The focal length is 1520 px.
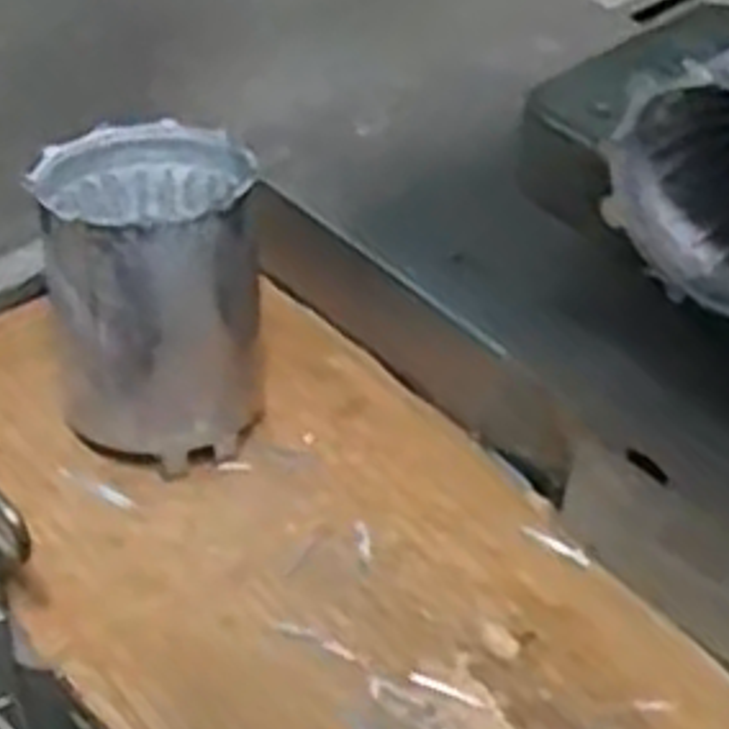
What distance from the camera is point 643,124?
0.563m

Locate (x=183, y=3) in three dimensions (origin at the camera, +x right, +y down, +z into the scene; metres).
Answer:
(-0.092, -0.183, 0.760)

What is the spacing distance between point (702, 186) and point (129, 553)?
0.875 feet

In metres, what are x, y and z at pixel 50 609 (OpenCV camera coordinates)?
(-0.121, 0.095, 0.581)

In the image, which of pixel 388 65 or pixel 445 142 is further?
pixel 388 65

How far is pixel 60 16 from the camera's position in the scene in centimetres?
72.0

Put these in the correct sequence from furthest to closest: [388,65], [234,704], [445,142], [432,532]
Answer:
[388,65], [445,142], [432,532], [234,704]

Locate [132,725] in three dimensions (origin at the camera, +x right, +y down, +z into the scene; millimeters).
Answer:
(-84, 130, 547)

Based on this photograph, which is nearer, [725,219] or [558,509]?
[725,219]

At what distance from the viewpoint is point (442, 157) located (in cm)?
69.4

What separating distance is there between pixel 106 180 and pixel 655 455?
0.256m

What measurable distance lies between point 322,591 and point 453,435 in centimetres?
10.4

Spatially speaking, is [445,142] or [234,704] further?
[445,142]

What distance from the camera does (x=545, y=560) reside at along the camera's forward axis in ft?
2.021

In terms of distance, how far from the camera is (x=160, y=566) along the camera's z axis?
0.609 meters

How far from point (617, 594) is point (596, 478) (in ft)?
0.150

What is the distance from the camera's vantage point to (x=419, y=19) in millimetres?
880

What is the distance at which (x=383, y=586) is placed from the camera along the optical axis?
612 mm

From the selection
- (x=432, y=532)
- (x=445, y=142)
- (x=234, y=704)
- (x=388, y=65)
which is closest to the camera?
(x=234, y=704)

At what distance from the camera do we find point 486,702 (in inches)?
22.56

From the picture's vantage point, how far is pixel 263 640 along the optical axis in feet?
1.926

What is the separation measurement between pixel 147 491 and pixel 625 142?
0.243m

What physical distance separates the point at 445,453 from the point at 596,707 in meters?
0.137
